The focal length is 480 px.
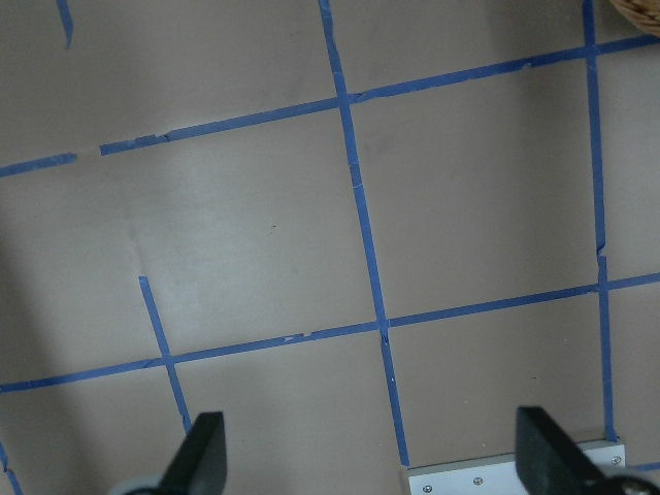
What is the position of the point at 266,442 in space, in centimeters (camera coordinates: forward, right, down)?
(56.5, -7.7, 23.0)

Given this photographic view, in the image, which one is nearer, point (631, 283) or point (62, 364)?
point (631, 283)

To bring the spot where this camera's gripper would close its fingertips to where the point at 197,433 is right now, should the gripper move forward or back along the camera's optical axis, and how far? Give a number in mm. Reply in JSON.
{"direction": "back", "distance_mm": 30}

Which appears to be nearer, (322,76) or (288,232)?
(322,76)

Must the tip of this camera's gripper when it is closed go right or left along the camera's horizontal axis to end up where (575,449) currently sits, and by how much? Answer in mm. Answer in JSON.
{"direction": "right", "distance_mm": 48}

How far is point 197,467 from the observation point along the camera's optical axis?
0.383 ft

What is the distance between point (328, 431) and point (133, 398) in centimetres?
22.9

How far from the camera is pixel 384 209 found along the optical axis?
1.602ft

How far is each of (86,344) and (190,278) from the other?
5.80 inches

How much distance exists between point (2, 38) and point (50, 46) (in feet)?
0.15

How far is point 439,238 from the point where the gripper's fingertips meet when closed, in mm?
355

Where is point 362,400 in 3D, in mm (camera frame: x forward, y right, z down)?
(547, 34, 175)

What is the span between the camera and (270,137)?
0.47 meters

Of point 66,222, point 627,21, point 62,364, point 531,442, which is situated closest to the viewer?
point 531,442

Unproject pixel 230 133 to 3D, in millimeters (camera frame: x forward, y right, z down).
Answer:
(472, -100, -112)

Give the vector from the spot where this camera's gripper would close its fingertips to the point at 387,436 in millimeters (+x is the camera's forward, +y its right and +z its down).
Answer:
(399, 52, 163)

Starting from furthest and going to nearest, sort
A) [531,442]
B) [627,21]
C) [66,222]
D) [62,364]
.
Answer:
1. [62,364]
2. [66,222]
3. [627,21]
4. [531,442]

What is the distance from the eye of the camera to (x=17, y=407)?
22.10 inches

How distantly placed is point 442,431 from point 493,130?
0.34m

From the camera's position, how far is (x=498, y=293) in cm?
50.9

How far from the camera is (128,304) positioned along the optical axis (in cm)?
52.3

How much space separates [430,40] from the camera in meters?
0.45

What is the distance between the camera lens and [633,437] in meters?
0.55

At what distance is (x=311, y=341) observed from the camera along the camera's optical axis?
0.53 meters

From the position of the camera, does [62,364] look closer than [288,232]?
No

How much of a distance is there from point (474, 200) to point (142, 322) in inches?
14.87

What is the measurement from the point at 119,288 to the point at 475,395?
0.41 m
